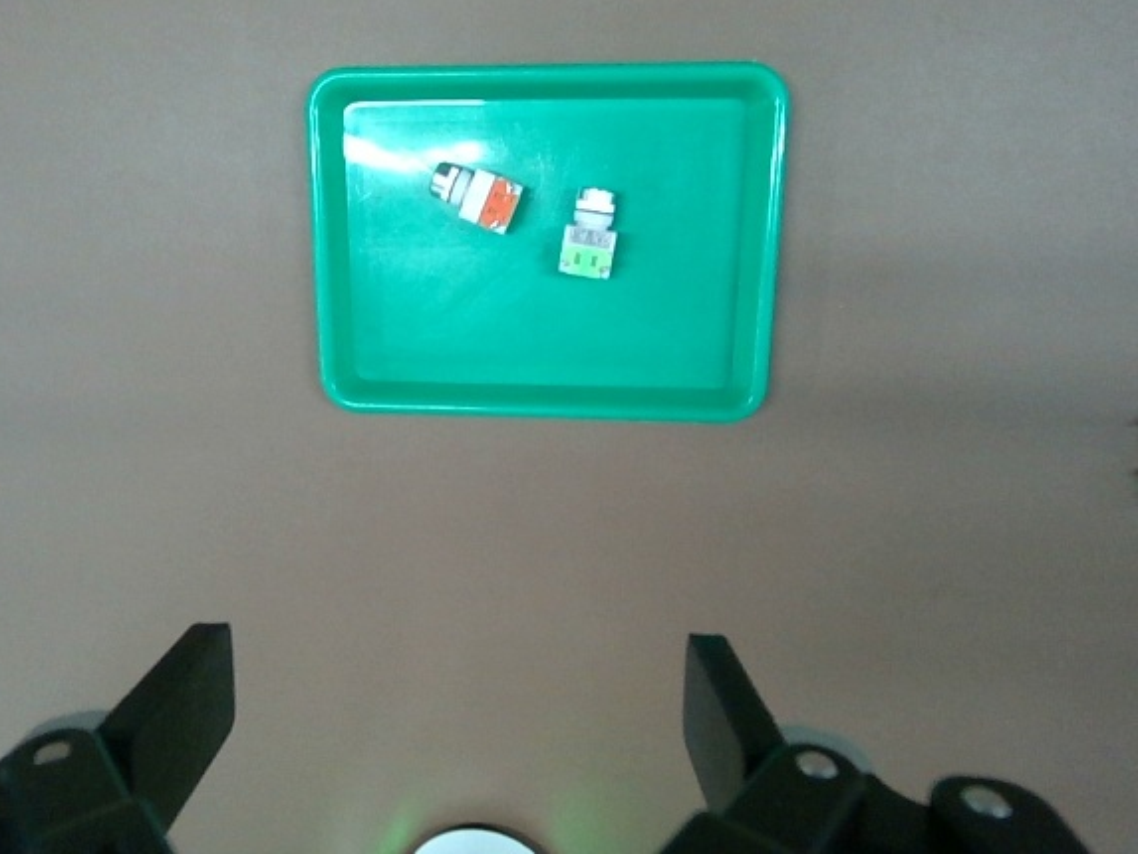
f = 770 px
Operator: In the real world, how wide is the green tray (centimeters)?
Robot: approx. 33.4 cm
